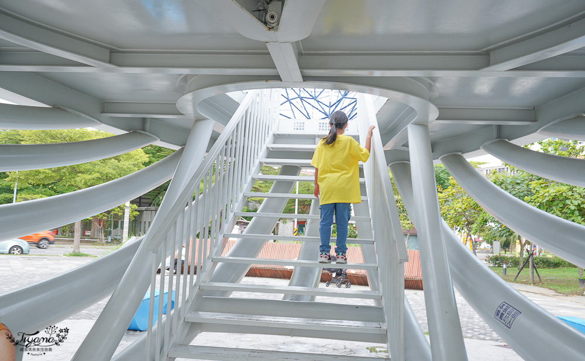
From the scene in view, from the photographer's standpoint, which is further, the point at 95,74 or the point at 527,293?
the point at 527,293

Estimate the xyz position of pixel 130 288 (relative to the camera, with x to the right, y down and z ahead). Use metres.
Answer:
(-1.77, 1.18, 4.70)

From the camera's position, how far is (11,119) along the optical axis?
557cm

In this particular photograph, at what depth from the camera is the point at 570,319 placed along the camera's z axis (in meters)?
9.55

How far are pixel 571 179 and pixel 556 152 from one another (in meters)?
12.6

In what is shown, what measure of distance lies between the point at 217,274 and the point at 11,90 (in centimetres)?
385

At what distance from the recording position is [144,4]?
3.73 metres

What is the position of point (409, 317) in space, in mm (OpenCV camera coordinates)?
(1568, 1844, 5777)

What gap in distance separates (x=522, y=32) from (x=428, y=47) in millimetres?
841

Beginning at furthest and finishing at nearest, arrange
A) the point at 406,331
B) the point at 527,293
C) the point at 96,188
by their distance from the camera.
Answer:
the point at 527,293, the point at 96,188, the point at 406,331

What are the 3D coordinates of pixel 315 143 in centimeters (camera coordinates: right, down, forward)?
(47, -78, 903)

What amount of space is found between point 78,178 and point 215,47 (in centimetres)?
2620

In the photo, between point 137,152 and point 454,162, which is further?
point 137,152

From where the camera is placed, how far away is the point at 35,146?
602 cm

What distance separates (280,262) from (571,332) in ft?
10.6

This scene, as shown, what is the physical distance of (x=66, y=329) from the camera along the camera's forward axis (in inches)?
358

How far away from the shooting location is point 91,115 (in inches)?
269

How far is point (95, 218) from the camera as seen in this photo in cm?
3450

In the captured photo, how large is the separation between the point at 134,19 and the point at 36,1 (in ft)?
2.67

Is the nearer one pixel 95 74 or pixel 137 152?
pixel 95 74

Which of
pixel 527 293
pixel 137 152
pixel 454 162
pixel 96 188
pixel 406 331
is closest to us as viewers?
pixel 406 331

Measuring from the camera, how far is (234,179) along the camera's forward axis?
6.48m

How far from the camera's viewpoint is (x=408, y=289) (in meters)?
19.5
